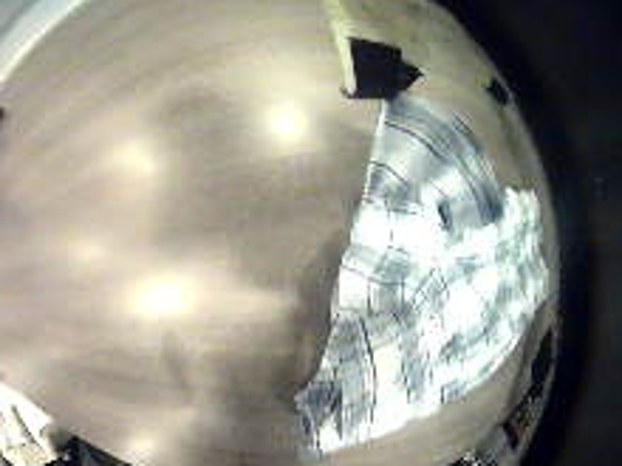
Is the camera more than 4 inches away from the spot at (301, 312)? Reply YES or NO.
YES
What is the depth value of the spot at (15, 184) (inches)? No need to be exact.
6 inches
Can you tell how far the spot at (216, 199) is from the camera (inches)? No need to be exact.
8 inches
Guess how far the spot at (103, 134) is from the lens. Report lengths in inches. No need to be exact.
7 inches
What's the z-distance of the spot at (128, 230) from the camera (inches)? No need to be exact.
7 inches
